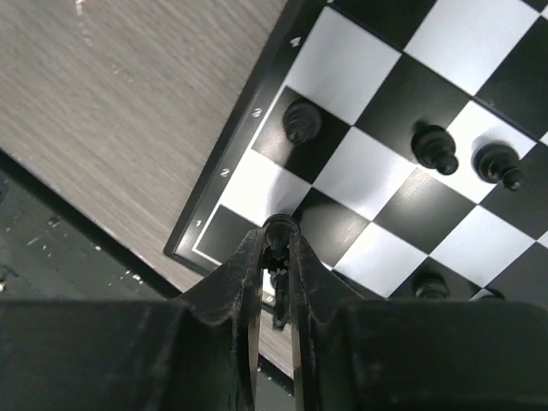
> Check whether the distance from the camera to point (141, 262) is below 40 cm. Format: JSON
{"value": true}
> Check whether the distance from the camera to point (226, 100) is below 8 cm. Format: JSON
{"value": false}
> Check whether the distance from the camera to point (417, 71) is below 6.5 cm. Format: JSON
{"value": false}
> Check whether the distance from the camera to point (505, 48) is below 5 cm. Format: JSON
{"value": false}
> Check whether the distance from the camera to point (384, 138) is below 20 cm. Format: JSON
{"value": true}
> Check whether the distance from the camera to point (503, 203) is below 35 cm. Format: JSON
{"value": true}
